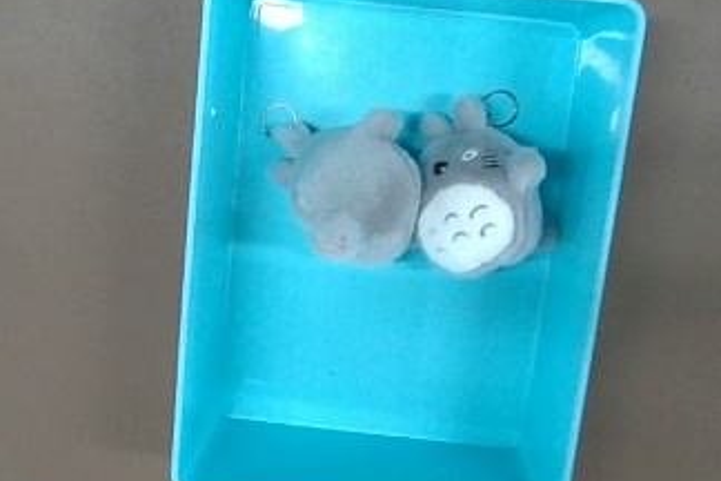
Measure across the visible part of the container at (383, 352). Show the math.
Physical size ≈ 24.4 cm
Edge pixels: (187, 227), (605, 268)
Size in pixels = √((605 - 187)² + (268 - 227)²) = 420 px
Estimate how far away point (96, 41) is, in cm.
57.8
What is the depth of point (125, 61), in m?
0.580
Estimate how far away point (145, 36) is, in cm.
57.7
